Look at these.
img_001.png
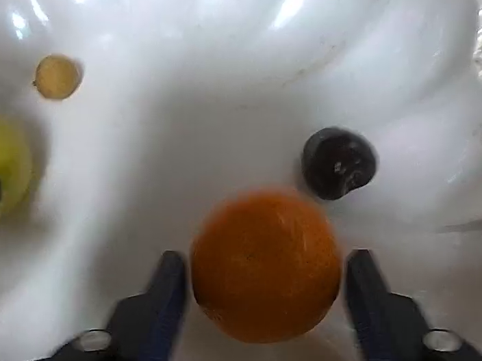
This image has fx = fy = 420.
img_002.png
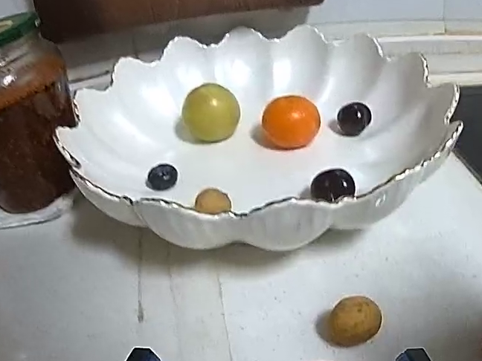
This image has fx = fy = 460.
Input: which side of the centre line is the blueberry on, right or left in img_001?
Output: right
